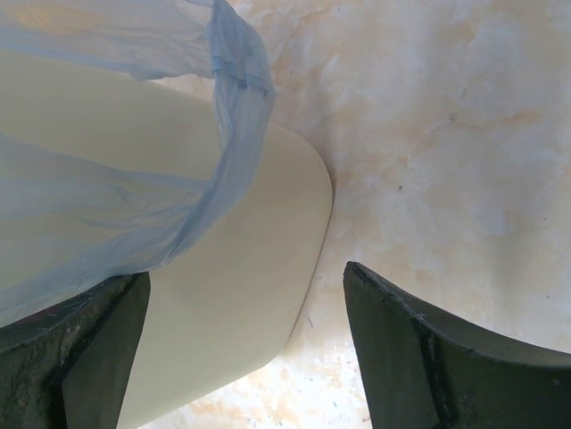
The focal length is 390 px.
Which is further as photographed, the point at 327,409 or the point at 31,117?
the point at 327,409

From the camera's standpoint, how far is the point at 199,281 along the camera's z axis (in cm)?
17.9

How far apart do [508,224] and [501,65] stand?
80 mm

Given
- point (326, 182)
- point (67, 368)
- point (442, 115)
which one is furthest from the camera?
point (326, 182)

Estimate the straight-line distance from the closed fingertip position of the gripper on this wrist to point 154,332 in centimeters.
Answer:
5.3

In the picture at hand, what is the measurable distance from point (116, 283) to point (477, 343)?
0.10m

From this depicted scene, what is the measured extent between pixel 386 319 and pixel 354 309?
3.3cm

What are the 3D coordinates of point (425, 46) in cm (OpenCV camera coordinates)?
(7.9, -9.5, 22.5)

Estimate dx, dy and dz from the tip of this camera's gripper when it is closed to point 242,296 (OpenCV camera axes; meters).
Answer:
(-0.009, 0.024, 0.064)

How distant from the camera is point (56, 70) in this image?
0.12 metres

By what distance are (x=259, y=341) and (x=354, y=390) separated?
0.07m

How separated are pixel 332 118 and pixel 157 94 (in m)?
0.14

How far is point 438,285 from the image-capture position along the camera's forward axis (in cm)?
21.9

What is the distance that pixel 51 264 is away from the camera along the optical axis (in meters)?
0.12

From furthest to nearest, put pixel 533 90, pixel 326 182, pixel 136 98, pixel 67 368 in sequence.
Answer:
pixel 326 182 > pixel 533 90 > pixel 136 98 > pixel 67 368

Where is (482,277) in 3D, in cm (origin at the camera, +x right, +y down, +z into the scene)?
(10.1, 3.2, 20.6)

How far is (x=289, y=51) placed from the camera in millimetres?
287

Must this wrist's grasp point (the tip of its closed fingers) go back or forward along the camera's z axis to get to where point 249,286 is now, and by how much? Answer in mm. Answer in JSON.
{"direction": "forward", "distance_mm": 66}

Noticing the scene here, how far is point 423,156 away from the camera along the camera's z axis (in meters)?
0.23

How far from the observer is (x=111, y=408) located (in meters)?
0.11

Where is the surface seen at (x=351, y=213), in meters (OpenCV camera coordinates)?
(0.042, -0.001, 0.254)

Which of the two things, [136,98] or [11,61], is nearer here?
[11,61]

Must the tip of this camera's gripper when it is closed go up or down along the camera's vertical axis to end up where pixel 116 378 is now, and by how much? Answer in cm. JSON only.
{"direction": "down", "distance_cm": 2.7}

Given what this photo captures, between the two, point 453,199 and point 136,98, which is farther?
point 453,199

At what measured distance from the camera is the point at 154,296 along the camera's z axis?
0.512 ft

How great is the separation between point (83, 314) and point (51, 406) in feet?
0.07

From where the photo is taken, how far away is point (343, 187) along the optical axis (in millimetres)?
258
